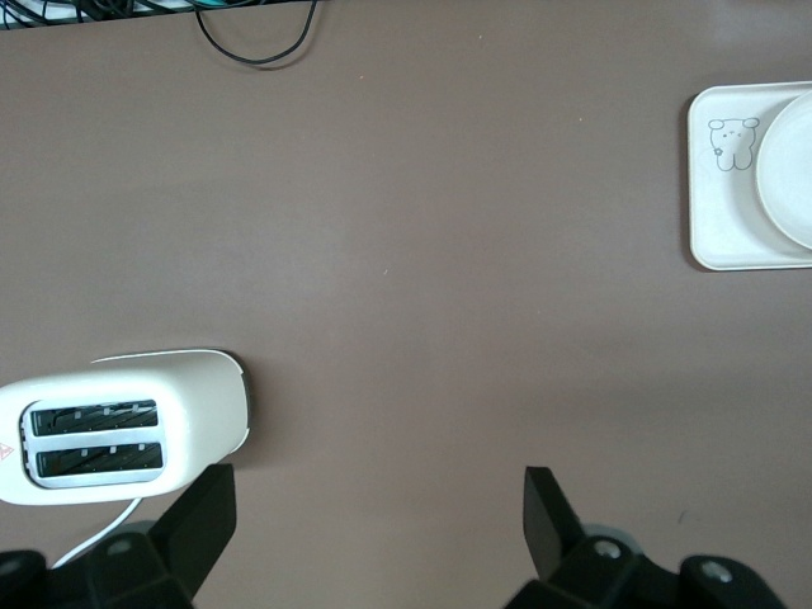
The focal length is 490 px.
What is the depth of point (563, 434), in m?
0.615
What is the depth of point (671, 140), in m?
0.601
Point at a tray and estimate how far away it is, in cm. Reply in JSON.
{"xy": [723, 216], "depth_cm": 59.6}
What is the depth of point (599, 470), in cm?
61.4
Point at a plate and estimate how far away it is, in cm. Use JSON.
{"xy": [789, 178], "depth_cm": 59.2}
